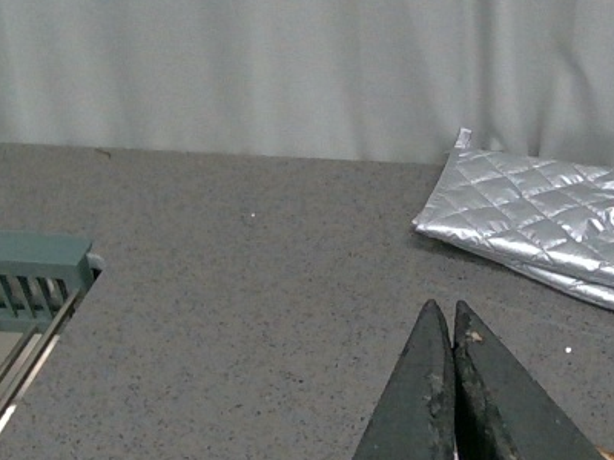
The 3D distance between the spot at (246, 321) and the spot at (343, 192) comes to one hundred ninety-five millimetres.
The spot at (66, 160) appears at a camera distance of six hundred eighty-three millimetres.
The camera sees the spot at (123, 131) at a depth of six hundred ninety-six millimetres.
